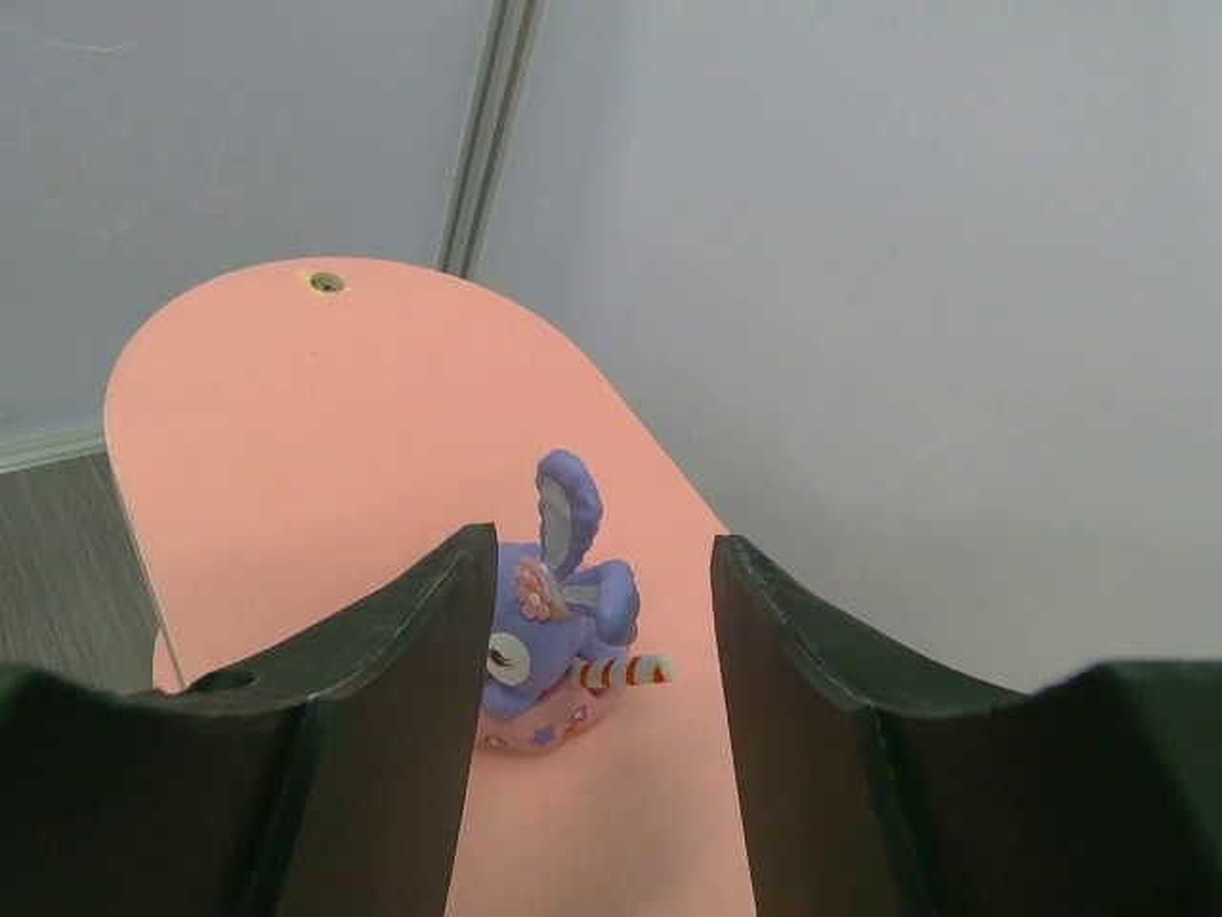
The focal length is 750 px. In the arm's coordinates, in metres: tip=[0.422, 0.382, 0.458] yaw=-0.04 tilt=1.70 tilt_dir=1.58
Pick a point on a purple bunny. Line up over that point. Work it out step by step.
Purple bunny: pixel (562, 612)
Where the gripper would land: (587, 570)
Gap right in the image ≈ -0.001 m
Gap up in the image ≈ -0.001 m
Image right, in the arm's axes = (cos(yaw), sin(yaw)) = (cos(-0.04), sin(-0.04)) = (0.999, -0.040)
Image up, in the arm's axes = (-sin(yaw), cos(yaw)) = (0.040, 0.999)
Move = gap right × image right + gap up × image up = -0.001 × (0.999, -0.040) + (-0.001) × (0.040, 0.999) = (-0.001, -0.001) m
Goal = tip + move = (0.422, 0.382) + (-0.001, -0.001) = (0.421, 0.381) m
Distance to move = √((-0.001)² + (-0.001)²) = 0.001 m
Lined up to begin with (within 0.02 m)? 0.001 < 0.02, so yes
